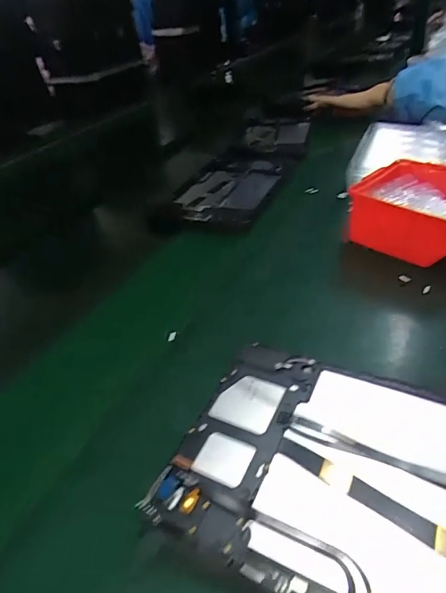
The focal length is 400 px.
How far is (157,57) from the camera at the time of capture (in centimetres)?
130.8

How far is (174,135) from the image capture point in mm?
1106

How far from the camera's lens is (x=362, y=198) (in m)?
0.44

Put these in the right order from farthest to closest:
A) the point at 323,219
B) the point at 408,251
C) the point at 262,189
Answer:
the point at 262,189 > the point at 323,219 > the point at 408,251

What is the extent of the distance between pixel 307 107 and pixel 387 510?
84.0 cm

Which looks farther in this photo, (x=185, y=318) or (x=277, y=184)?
(x=277, y=184)

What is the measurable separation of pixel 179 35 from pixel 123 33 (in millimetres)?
336

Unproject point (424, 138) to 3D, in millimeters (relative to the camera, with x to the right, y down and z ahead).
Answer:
(344, -271, 676)

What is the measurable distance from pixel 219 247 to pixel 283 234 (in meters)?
0.09

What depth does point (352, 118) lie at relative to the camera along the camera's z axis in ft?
2.62

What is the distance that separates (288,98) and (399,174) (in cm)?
59.2

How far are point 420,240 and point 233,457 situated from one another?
298mm

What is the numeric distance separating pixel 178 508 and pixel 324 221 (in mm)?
415

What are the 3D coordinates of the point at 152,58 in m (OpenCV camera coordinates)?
(-0.225, -0.762, 1.296)

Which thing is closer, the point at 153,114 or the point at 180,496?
the point at 180,496

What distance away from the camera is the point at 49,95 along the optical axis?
107.5 centimetres

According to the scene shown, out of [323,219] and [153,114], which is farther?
[153,114]

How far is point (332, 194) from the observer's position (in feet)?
1.92

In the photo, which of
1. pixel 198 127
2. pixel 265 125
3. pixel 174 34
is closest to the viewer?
pixel 265 125

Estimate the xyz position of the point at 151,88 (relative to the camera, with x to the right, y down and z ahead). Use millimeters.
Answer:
(-182, -535, 1041)

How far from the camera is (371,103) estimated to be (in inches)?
31.22

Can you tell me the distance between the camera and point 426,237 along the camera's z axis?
402mm

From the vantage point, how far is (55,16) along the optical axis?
3.309 ft
